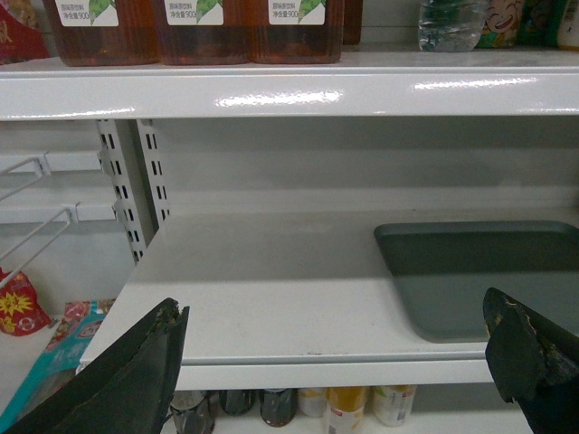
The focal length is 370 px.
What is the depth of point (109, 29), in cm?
27.0
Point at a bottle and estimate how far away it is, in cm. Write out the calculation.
Location: (450, 24)
Endpoints: (419, 26), (482, 26)
Span in pixels = 482 - 419 = 63 px
Actual span ≈ 6.8 cm
Depth = focal length · actual span / span in pixels = 370 · 6.8 / 63 = 39.9 cm
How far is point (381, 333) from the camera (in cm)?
42.3
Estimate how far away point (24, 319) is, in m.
0.712
